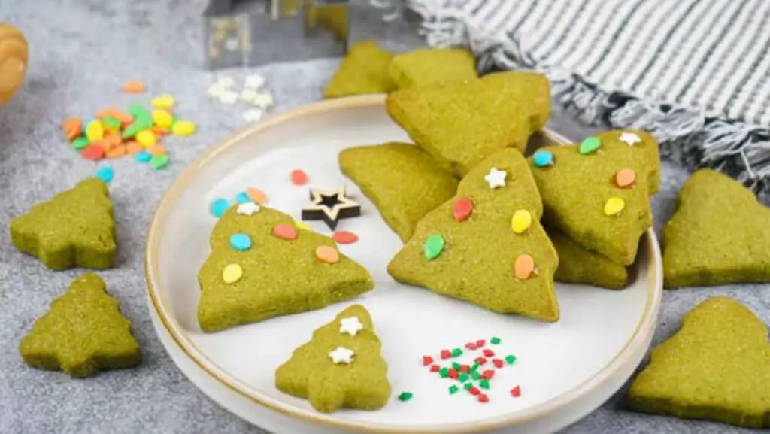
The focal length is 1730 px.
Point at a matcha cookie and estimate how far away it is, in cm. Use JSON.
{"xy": [270, 270], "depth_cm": 62.6}
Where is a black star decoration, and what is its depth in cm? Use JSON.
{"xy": [330, 207], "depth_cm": 67.5}
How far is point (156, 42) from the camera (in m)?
0.798
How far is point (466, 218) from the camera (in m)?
0.638
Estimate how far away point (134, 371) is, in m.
0.627
